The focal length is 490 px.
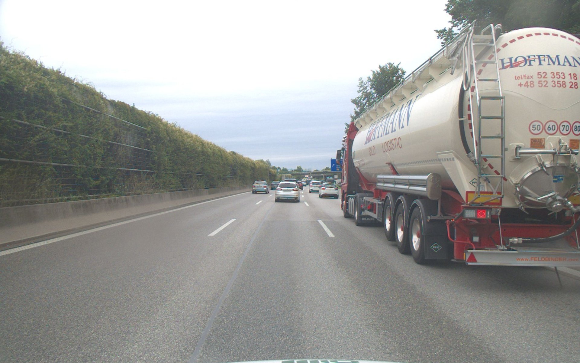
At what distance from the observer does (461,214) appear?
7.72 metres

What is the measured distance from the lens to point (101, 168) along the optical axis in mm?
18370

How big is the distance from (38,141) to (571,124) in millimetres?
12961

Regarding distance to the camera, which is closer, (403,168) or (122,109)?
(403,168)

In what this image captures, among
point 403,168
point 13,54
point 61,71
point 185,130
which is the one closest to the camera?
point 403,168

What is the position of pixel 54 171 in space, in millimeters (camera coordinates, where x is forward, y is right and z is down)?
(14577, -7178, -189)

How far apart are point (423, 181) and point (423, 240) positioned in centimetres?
106

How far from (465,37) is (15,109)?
11.3 metres

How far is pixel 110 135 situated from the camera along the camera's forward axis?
1921 cm

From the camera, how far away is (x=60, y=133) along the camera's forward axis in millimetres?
15183

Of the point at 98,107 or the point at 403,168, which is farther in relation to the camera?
the point at 98,107

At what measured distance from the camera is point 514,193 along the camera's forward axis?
21.4ft

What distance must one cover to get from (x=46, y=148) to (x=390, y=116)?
10033 mm

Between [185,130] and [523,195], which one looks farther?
[185,130]

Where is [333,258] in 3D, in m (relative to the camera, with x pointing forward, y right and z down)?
(9.78, 0.77, 1.52)

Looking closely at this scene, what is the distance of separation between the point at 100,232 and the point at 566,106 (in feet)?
39.9

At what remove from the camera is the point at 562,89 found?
5983mm

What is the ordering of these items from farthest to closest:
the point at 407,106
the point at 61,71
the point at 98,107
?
the point at 98,107
the point at 61,71
the point at 407,106

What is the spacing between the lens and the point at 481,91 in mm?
6477

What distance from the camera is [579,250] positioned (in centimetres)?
626

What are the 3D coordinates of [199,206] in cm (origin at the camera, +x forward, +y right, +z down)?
(2780, -541, 154)

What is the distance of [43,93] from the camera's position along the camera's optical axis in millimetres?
13659

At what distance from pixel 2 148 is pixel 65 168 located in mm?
3814
